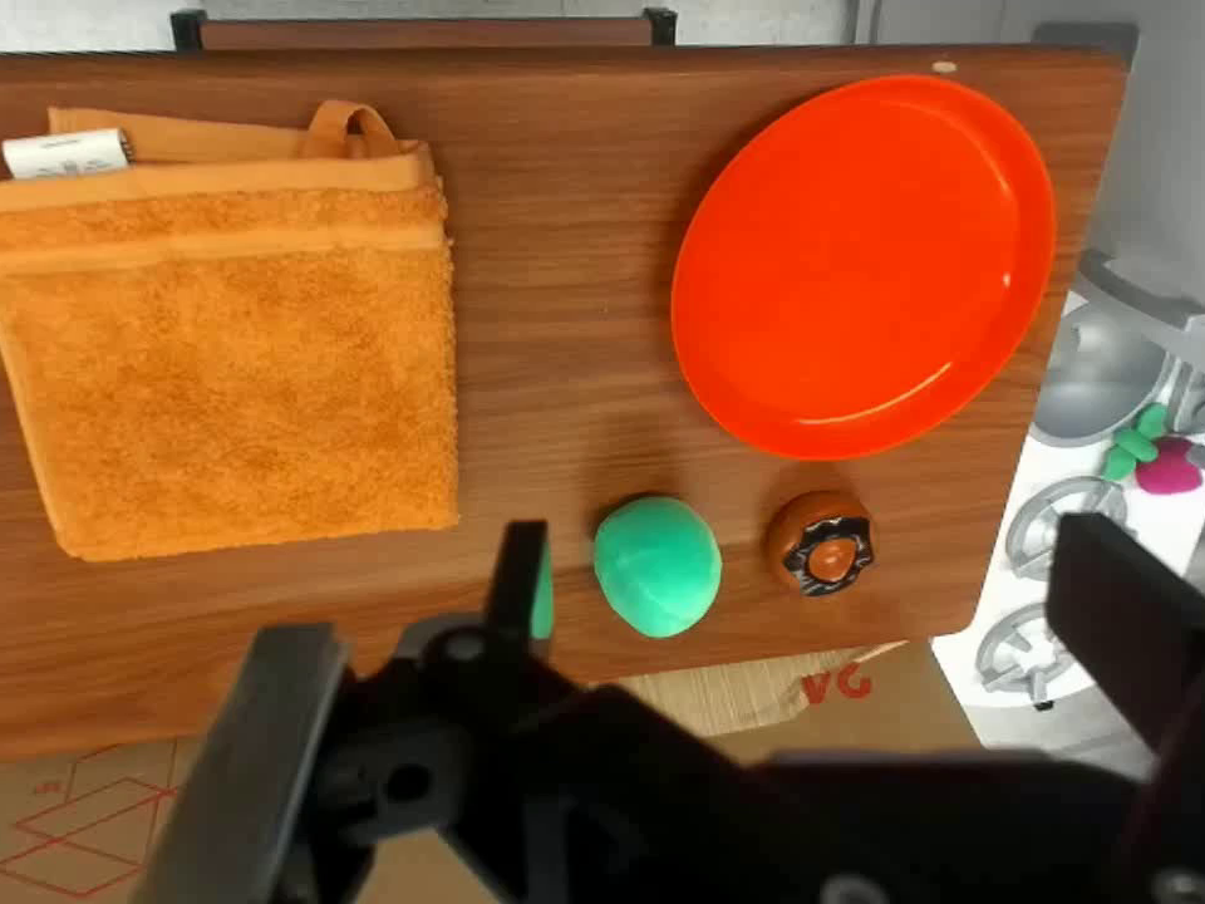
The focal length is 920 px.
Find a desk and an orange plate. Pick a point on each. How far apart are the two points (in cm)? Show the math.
Desk: at (564, 278), depth ≈ 41.2 cm
Orange plate: at (864, 264), depth ≈ 43.9 cm
Offset in the image plane ≈ 14.1 cm
Depth offset = 43.9 − 41.2 = 2.7 cm
Straight-line distance = √(offset in the image plane² + depth offset²) = √(14.1² + 2.7²) = 14.4 cm
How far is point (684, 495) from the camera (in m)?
0.493
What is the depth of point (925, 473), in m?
0.523
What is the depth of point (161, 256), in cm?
35.0
